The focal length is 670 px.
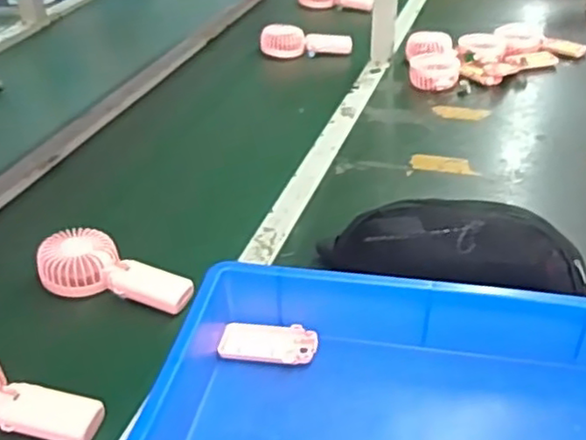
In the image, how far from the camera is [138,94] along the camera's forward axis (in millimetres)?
1187

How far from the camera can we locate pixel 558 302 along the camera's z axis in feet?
2.003

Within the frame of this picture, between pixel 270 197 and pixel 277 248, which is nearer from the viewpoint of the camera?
pixel 277 248

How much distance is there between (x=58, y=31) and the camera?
1584 mm

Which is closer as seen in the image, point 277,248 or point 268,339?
point 268,339

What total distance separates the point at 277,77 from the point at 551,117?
0.529 m

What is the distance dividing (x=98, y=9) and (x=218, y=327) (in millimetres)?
1378

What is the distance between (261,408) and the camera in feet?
1.974

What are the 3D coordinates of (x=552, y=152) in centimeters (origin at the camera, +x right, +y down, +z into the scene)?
(39.4, -9.9, 100.7)

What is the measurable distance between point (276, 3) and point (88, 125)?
756mm

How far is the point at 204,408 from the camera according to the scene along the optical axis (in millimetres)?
590

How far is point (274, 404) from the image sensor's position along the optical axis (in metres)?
0.608

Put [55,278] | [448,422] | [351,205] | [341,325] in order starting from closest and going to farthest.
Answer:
1. [448,422]
2. [341,325]
3. [55,278]
4. [351,205]

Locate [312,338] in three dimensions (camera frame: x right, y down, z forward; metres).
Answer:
(0.020, 0.121, 0.659)

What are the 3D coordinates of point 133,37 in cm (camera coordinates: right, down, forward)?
(-44.3, -50.3, 197.0)

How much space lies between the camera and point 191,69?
1314 millimetres

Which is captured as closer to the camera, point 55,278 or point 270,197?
point 55,278

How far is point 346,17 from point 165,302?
1013mm

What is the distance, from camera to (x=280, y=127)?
1.078 meters

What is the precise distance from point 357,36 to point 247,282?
891 mm

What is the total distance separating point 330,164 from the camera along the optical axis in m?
0.993

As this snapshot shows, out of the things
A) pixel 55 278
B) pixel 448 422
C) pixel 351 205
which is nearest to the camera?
pixel 448 422

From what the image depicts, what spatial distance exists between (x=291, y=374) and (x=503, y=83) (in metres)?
0.787
